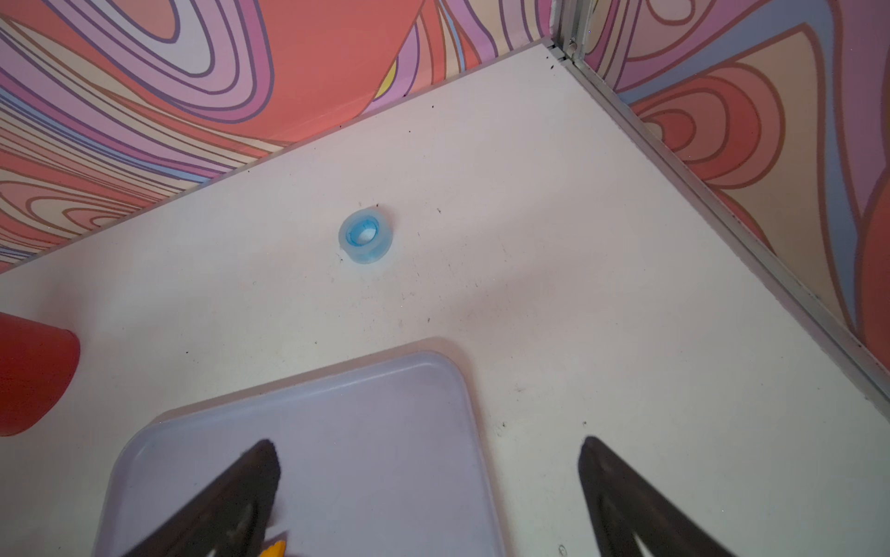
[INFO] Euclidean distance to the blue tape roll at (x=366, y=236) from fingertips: 26.7 centimeters.
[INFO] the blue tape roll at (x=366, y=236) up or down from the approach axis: Down.
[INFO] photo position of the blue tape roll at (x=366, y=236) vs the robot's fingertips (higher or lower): Higher.
